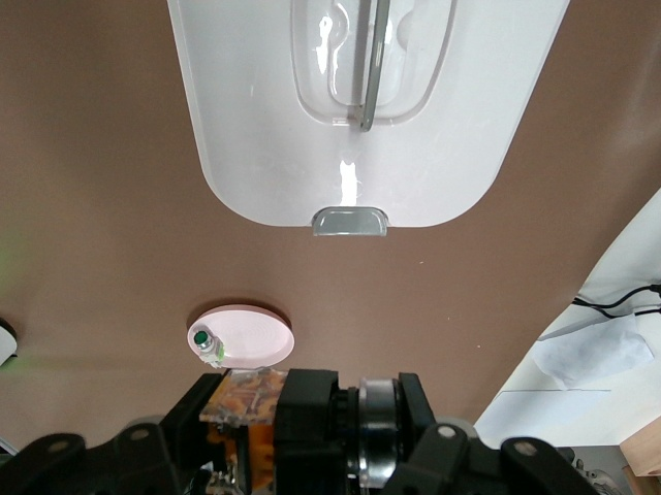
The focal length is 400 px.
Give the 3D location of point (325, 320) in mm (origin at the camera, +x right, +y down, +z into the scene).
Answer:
(-14, 119, 701)

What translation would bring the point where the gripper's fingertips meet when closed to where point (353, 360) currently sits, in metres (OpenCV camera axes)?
(0.050, 0.156, 0.639)

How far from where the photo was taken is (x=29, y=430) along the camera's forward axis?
3.100 feet

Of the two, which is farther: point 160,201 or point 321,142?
point 160,201

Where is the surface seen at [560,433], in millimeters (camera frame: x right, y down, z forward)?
(671, 539, 1175)

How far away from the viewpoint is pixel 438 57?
0.26 metres

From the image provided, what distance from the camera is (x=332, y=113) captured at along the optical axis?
27.9 centimetres

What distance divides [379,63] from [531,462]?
22.4cm

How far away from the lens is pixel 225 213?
52.4cm

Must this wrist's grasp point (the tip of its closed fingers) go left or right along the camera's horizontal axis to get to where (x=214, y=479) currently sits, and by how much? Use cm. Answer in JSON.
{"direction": "left", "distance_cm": 2.7}

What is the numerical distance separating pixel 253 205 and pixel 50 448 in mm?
242

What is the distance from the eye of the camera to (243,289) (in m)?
0.63

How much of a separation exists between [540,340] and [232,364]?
610 mm

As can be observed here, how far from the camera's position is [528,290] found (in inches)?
26.63

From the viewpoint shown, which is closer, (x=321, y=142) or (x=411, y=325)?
(x=321, y=142)

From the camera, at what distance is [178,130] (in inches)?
17.25

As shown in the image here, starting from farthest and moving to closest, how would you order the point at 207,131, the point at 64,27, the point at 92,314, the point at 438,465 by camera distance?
the point at 92,314 → the point at 64,27 → the point at 207,131 → the point at 438,465

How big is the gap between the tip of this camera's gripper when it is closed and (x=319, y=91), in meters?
0.20

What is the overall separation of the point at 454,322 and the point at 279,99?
0.58 metres

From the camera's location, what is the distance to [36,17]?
0.36 m

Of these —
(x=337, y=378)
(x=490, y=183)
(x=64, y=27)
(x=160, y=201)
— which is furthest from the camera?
(x=160, y=201)

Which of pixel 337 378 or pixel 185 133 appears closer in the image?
pixel 337 378

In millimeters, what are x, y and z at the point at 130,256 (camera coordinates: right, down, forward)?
(-289, 6, 567)

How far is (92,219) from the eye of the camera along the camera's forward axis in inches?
20.35

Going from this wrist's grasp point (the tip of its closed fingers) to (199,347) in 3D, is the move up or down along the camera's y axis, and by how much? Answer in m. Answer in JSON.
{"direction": "down", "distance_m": 0.104}

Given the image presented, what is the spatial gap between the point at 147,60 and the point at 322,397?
0.39 meters

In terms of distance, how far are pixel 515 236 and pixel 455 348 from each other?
299 mm
